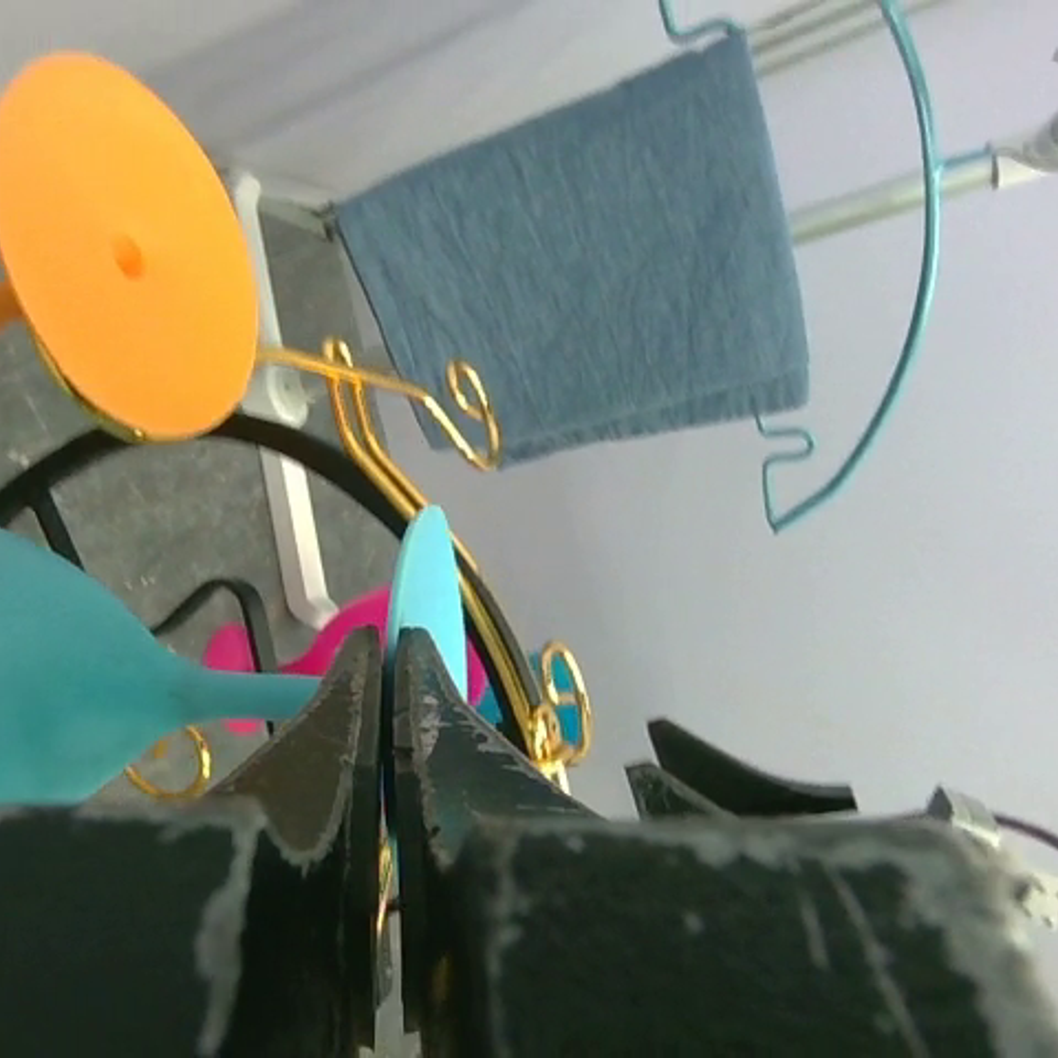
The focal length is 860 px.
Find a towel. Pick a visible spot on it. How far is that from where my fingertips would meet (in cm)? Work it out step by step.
Where the fingertips would meet: at (387, 639), depth ~ 14.9 cm
Towel: at (596, 254), depth ~ 48.3 cm
Ahead = object depth - fingertip depth = 48.3 - 14.9 = 33.4 cm
Right of the fingertips ~ 11.2 cm
Down from the fingertips ~ -17.3 cm
Distance = sqrt(ahead**2 + right**2 + down**2) = sqrt(33.4**2 + 11.2**2 + (-17.3)**2) = 39.2 cm
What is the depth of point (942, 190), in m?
0.476
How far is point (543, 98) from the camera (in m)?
0.718
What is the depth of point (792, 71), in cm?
73.5
